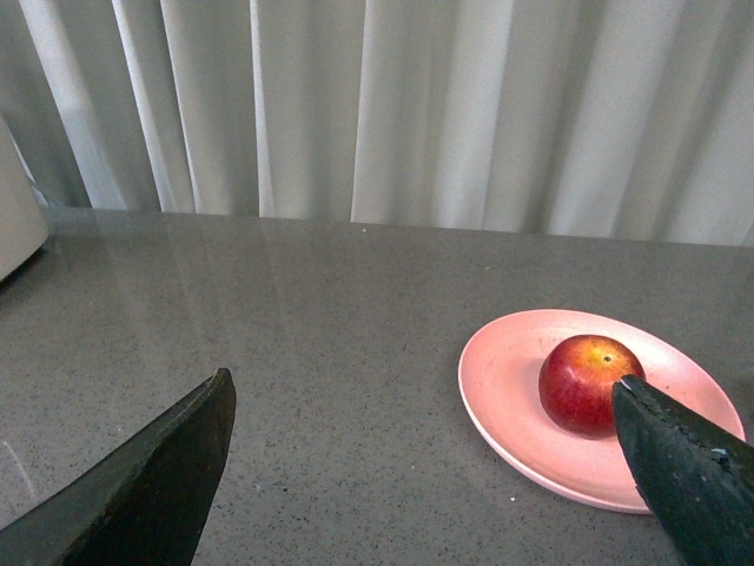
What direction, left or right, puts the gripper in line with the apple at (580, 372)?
right

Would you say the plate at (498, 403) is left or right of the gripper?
right

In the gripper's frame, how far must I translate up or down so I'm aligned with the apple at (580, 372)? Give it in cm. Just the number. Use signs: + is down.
16.3

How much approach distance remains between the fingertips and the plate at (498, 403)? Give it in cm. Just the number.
23.1

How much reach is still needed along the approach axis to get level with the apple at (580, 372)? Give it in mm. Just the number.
200

